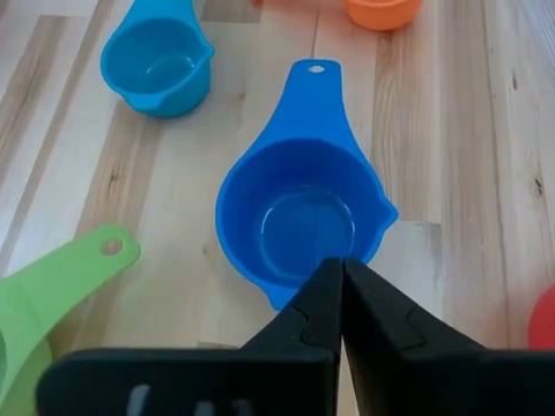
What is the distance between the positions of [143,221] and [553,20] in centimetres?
31.6

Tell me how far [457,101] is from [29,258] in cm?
28.5

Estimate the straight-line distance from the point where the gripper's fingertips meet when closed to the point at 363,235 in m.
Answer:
0.09

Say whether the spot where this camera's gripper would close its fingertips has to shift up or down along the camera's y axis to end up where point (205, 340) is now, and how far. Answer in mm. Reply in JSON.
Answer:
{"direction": "down", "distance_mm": 51}

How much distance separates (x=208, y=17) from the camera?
29.1 centimetres

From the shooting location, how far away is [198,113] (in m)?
0.26

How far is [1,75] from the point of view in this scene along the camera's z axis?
29.2 cm

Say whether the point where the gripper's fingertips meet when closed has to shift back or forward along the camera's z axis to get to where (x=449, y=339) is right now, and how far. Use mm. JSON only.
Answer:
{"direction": "back", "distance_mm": 48}

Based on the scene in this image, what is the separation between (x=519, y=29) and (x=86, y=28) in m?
0.32

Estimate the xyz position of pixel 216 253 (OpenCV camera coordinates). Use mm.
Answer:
(-35, 27, 221)

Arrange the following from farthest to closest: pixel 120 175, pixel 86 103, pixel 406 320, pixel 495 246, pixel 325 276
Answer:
pixel 86 103
pixel 120 175
pixel 495 246
pixel 325 276
pixel 406 320

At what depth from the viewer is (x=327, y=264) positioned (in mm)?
99

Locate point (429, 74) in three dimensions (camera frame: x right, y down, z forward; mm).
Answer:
(104, -92, 250)

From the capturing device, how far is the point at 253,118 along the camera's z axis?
253 millimetres

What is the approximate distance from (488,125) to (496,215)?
62mm

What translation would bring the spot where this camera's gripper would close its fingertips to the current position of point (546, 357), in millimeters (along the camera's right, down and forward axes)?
(5, -6, -75)

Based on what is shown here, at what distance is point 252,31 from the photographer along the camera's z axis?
0.924 feet

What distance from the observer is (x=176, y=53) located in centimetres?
26.5

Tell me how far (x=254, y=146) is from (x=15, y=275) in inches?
5.23

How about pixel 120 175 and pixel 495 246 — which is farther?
pixel 120 175

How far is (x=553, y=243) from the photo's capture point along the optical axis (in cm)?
19.8

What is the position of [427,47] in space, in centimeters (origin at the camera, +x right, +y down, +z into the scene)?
(10.6, -11.4, 25.9)

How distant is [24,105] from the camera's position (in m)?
0.28

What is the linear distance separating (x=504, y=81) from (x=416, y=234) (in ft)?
0.42

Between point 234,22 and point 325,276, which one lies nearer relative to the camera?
point 325,276

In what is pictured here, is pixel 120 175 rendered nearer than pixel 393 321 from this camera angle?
No

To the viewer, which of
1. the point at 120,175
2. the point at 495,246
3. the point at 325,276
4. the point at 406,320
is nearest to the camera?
the point at 406,320
